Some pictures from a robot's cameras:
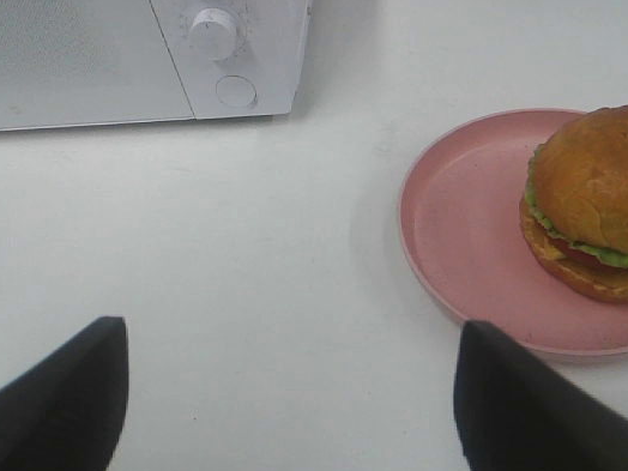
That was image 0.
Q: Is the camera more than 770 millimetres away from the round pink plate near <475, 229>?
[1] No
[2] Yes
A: [1] No
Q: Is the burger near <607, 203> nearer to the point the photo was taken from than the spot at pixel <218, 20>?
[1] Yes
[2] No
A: [1] Yes
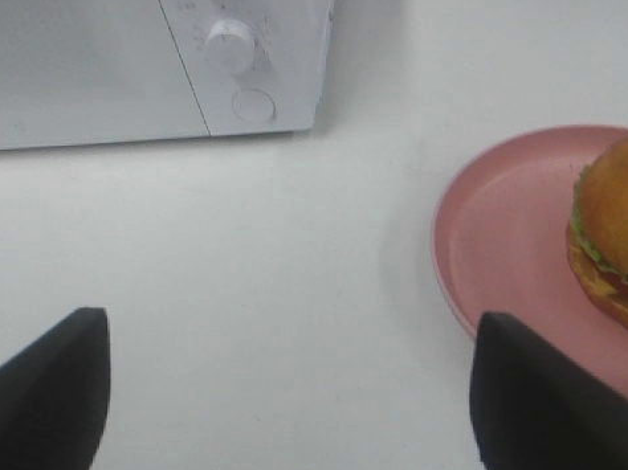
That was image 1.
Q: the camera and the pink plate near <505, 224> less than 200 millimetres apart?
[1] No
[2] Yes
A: [1] No
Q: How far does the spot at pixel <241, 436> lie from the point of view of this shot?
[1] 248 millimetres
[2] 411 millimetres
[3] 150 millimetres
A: [2] 411 millimetres
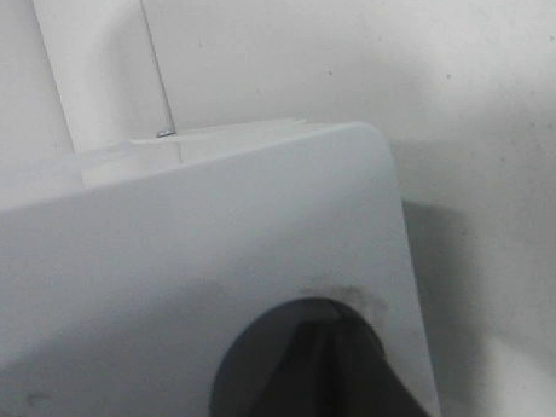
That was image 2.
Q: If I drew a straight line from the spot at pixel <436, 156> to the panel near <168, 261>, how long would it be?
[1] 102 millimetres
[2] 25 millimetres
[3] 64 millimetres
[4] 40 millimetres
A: [3] 64 millimetres
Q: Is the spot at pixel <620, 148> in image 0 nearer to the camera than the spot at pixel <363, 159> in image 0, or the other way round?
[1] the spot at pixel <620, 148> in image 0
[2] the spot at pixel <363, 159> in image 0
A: [1] the spot at pixel <620, 148> in image 0
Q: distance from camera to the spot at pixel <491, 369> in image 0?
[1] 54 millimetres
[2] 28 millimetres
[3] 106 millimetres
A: [3] 106 millimetres
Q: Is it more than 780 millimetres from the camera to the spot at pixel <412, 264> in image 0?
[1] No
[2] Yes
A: [1] No
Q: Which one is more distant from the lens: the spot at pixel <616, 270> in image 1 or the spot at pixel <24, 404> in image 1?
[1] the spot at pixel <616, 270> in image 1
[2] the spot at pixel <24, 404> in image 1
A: [1] the spot at pixel <616, 270> in image 1
